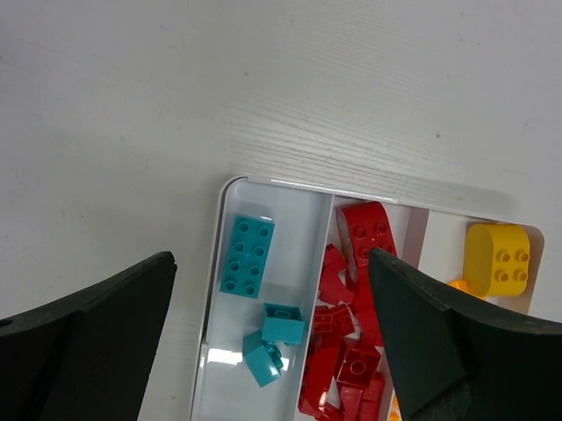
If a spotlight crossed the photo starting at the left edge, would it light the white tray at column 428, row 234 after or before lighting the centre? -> After
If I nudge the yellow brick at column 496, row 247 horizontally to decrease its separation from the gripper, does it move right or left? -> Left
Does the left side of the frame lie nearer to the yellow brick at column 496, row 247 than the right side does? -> No
